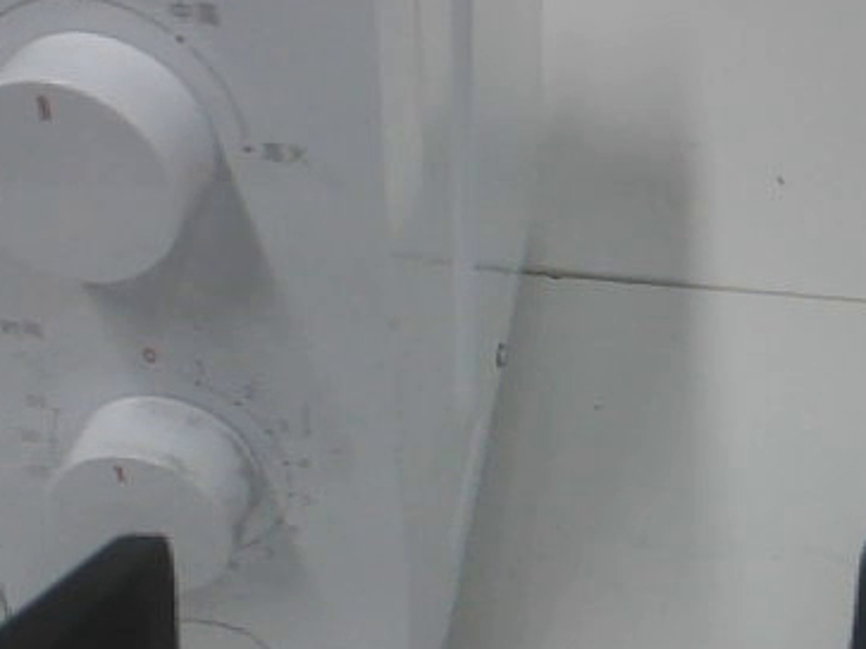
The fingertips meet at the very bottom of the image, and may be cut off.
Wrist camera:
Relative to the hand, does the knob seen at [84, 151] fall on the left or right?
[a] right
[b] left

b

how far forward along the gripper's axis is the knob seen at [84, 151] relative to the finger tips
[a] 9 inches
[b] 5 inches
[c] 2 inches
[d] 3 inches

d

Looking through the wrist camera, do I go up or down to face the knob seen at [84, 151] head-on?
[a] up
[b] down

a

